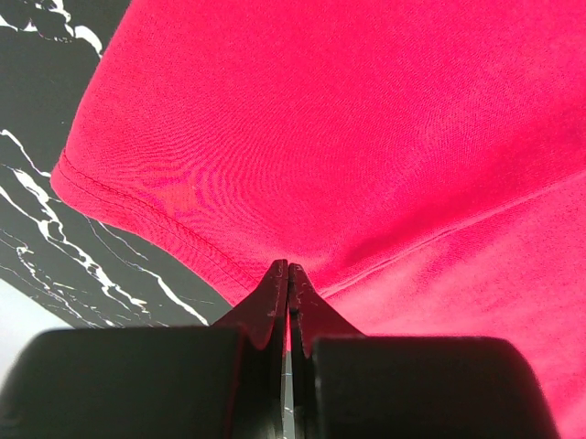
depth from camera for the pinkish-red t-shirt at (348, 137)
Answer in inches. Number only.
4.6

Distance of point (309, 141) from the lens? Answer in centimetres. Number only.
12.2

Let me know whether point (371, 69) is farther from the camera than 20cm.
No.

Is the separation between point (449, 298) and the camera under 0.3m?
Yes.

